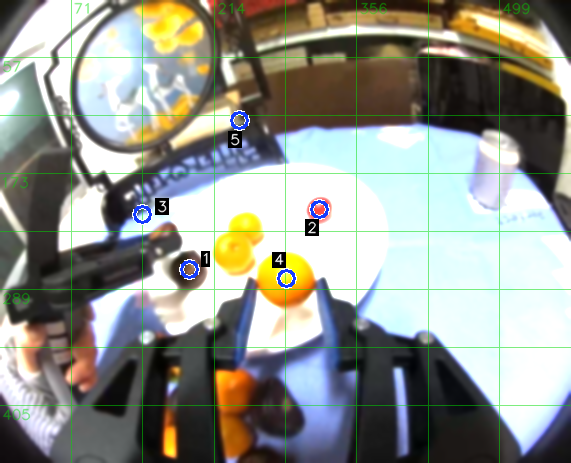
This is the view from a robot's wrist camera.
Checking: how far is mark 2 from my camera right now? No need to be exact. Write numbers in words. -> Twenty-three centimetres
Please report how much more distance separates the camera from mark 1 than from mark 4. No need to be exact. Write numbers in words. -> Nine centimetres
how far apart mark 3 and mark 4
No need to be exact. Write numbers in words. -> Forty-one centimetres
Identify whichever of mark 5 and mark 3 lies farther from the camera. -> Mark 5
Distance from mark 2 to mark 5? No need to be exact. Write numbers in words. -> Ninety-seven centimetres
